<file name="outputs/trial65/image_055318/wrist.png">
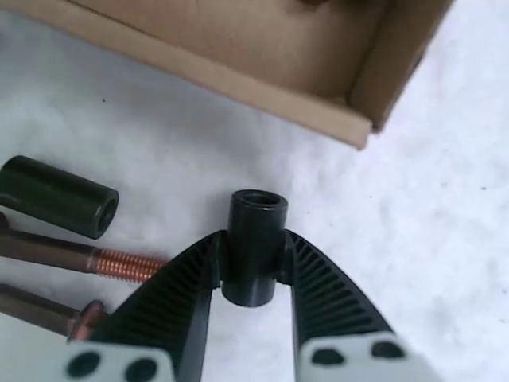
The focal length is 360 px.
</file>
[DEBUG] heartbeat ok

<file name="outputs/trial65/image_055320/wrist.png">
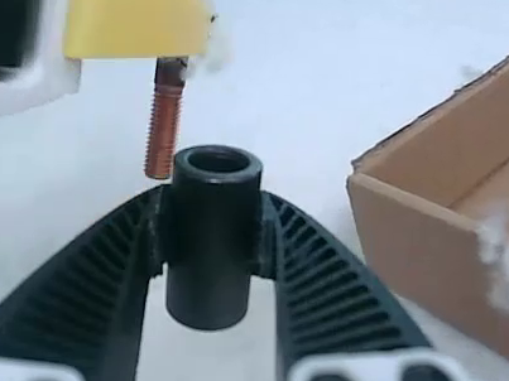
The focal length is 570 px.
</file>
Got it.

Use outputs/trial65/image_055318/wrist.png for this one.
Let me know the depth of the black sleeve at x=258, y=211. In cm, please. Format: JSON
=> {"estimate_cm": 10.9}
